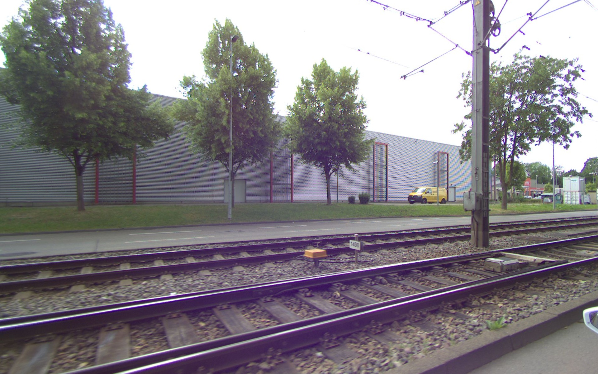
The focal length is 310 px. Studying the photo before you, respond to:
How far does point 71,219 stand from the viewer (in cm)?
1564

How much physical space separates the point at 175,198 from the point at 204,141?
381 inches

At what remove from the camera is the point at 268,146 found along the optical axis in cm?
2508

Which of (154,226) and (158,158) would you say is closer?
(154,226)

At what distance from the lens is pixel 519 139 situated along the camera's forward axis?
29.1 m

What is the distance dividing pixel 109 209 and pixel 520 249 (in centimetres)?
1990

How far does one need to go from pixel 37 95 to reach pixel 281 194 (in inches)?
851

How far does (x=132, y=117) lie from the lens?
1945 cm

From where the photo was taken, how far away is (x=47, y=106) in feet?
50.0

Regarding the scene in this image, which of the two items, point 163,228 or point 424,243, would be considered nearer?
point 424,243

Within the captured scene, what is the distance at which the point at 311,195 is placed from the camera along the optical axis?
115ft

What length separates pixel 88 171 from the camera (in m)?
23.5

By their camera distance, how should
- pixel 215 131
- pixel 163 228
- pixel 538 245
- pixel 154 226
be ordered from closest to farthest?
pixel 538 245
pixel 163 228
pixel 154 226
pixel 215 131

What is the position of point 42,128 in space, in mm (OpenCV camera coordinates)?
(-12871, -2890, 15276)

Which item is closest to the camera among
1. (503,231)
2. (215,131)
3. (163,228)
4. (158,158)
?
(503,231)

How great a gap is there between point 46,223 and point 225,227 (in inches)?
340

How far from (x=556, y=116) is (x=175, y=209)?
3106cm

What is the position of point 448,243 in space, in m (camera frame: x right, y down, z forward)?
(4.06, 1.45, 8.48)

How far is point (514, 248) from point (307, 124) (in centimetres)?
2064

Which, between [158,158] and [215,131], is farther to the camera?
[158,158]

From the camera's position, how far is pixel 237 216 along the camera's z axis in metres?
19.8

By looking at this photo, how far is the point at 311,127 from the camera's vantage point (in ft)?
85.1

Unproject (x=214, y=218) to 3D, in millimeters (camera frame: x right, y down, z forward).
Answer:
(-5257, 1716, 18641)
